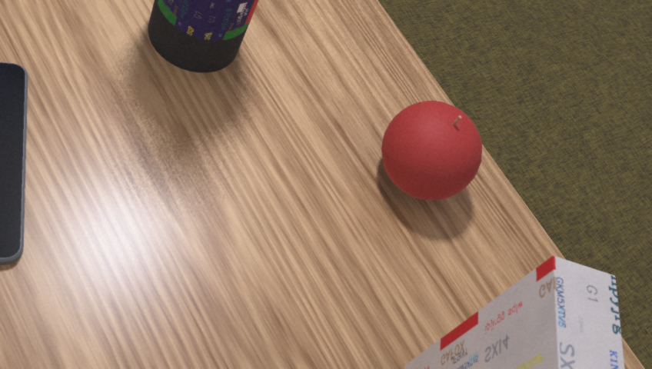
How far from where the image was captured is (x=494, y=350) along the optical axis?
0.432 metres

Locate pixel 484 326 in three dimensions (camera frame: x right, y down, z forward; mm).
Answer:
(93, 84, 453)

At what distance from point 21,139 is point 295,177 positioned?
201mm

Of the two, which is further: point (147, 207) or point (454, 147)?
point (454, 147)

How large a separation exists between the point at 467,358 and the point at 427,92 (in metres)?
0.306

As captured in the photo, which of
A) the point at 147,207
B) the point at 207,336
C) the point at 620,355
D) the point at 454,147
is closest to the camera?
the point at 620,355

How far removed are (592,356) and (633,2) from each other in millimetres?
2279

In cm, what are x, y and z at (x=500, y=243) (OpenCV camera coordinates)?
(14.6, 4.9, 64.0)

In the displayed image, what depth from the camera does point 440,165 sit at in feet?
1.892

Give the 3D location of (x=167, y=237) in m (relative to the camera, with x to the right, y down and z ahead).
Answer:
(-0.110, 0.037, 0.534)

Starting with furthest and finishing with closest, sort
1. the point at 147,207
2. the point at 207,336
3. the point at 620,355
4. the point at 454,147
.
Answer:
1. the point at 454,147
2. the point at 147,207
3. the point at 207,336
4. the point at 620,355

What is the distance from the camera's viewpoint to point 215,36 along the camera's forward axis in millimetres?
585

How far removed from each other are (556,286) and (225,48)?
0.329 meters

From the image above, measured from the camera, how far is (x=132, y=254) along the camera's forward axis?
51.8cm

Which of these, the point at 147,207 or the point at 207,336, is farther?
the point at 147,207

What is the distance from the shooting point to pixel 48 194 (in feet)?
1.702

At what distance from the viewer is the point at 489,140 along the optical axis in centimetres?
185.3

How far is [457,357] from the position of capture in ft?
1.550

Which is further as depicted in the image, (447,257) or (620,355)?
(447,257)

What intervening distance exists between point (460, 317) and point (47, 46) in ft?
1.232

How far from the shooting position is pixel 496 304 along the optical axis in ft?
1.466

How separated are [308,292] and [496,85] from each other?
151.9 cm

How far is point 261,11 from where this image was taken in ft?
2.229
